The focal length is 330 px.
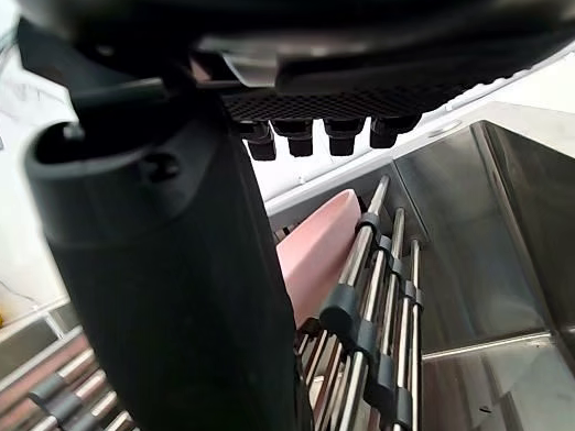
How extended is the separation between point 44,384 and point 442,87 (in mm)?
263

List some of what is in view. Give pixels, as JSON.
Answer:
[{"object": "rack bars", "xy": [371, 317]}]

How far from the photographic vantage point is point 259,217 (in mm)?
67

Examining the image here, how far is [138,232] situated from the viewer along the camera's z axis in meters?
0.04

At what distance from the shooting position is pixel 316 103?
67 mm

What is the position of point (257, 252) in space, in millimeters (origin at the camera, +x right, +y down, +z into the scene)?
(-5, 7, 61)

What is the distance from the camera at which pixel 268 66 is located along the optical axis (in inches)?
2.07

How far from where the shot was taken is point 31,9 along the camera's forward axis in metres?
0.05

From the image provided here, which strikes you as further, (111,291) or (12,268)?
(12,268)

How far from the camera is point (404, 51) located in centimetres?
4.8

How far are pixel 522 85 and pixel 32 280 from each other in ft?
3.05

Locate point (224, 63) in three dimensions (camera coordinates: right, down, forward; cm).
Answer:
(-1.0, -2.4, 5.2)

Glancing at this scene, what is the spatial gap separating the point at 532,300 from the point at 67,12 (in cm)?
31.6

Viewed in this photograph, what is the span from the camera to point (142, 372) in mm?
52

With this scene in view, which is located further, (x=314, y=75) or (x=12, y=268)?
(x=12, y=268)

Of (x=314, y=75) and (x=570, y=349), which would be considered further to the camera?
(x=570, y=349)

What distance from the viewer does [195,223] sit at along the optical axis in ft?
0.16
